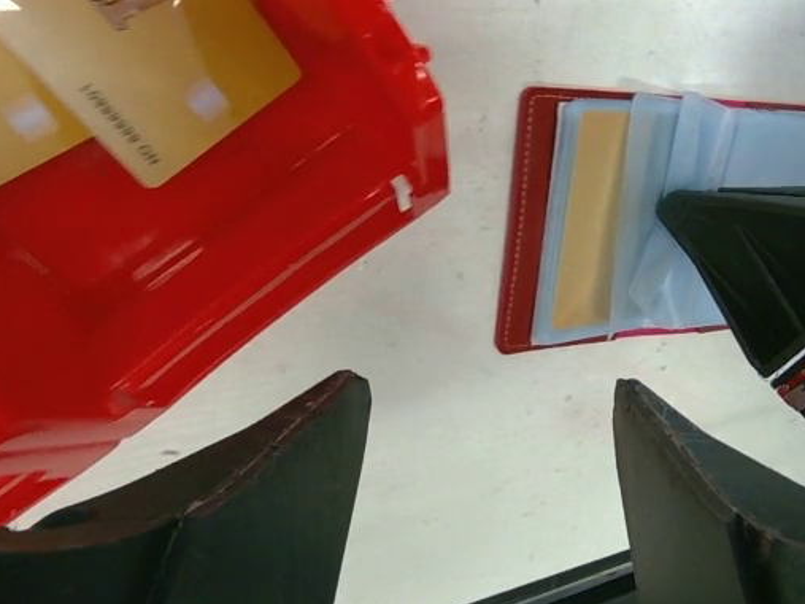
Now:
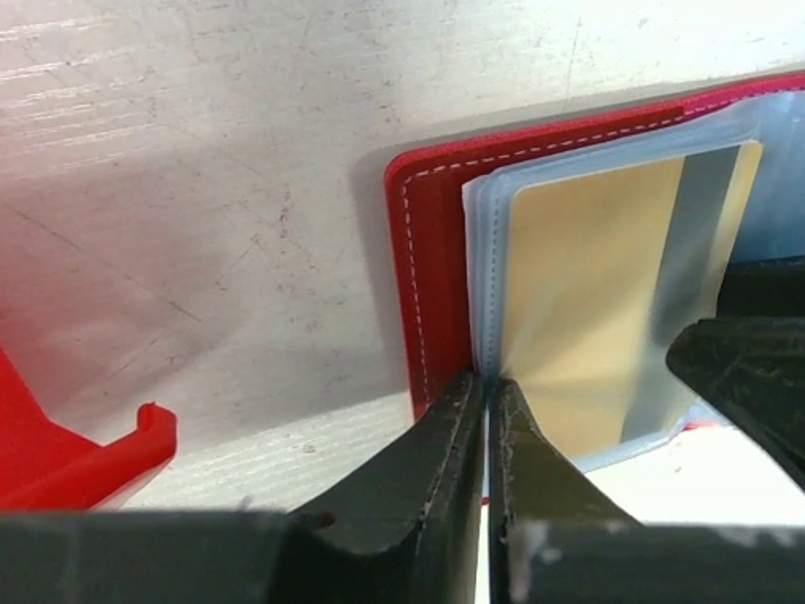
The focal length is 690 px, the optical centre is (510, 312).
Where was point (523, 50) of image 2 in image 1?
[602, 60]
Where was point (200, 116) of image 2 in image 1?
[467, 63]
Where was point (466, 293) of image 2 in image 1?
[561, 187]
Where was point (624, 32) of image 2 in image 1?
[647, 60]
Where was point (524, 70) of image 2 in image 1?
[602, 70]
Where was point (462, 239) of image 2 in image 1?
[565, 153]
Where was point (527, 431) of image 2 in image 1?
on the gripper
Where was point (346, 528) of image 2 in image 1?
on the gripper
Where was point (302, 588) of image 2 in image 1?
on the gripper
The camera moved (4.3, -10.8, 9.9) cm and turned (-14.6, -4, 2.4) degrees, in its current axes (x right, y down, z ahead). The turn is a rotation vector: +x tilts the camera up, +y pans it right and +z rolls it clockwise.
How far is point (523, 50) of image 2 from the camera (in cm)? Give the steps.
Same point in image 1: (602, 60)
Lens distortion: small
Without the rotation = (602, 60) rotated by (14.6, 4, -2.4) degrees = (652, -176)
Parallax in y = -176 - 50 = -226 px
Pixels from centre = -176 - 312 = -488 px
Depth = (focal length * move down - pixels from centre * move ahead) / parallax = (690 * (-10.8) - (-488) * 9.9) / (-226) = (-7452 - (-4831.2)) / (-226) = -2620.8 / (-226) = 11.6 cm
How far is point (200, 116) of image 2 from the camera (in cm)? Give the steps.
Same point in image 1: (467, 63)
Lens distortion: small
Without the rotation = (467, 63) rotated by (14.6, 4, -2.4) degrees = (497, -159)
Parallax in x = 497 - 200 = 297 px
Pixels from centre = 497 - 510 = -13 px
Depth = (focal length * move right - pixels from centre * move ahead) / parallax = (690 * 4.3 - (-13) * 9.9) / 297 = (2967 - (-128.7)) / 297 = 3095.7 / 297 = 10.4 cm
